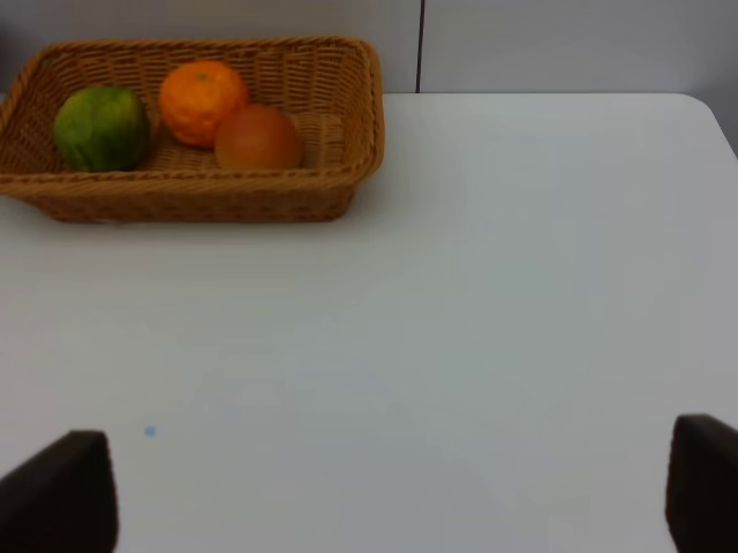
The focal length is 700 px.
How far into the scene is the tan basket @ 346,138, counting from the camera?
23.0 in

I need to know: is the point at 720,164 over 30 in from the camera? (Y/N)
N

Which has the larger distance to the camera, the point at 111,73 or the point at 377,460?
the point at 111,73

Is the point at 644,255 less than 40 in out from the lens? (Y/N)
Y

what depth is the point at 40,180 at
18.7 in

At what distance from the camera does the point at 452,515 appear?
15.0 in

